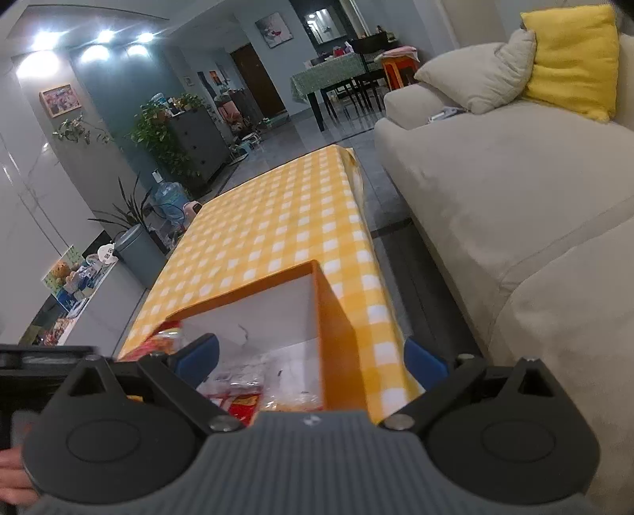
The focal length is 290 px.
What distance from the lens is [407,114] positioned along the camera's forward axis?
0.89 m

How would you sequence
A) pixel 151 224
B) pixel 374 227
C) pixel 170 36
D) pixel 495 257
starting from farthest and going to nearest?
pixel 170 36, pixel 151 224, pixel 374 227, pixel 495 257

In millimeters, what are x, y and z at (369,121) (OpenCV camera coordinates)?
(600, -1504, 2776)

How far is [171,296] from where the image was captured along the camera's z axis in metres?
0.65

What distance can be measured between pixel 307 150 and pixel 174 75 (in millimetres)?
2751

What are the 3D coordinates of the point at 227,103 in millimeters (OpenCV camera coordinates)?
(-1540, -2990, 4734)

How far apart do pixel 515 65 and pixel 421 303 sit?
85.1 cm

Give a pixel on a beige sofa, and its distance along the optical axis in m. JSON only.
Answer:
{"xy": [515, 206], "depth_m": 0.394}

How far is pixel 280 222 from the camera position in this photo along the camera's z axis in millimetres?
684

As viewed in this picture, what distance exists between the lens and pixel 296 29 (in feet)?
12.18

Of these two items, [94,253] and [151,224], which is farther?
[151,224]

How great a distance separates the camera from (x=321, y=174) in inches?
31.87

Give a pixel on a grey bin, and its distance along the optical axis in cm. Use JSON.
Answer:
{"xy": [139, 250], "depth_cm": 167.3}

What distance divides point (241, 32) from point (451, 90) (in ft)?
16.46

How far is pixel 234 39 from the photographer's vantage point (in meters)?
4.03

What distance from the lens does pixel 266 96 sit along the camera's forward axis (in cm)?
481.5

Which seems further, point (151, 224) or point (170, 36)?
point (170, 36)

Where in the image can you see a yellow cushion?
[571,60]

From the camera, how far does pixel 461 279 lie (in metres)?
0.50

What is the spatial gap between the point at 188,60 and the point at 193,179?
2.96 meters
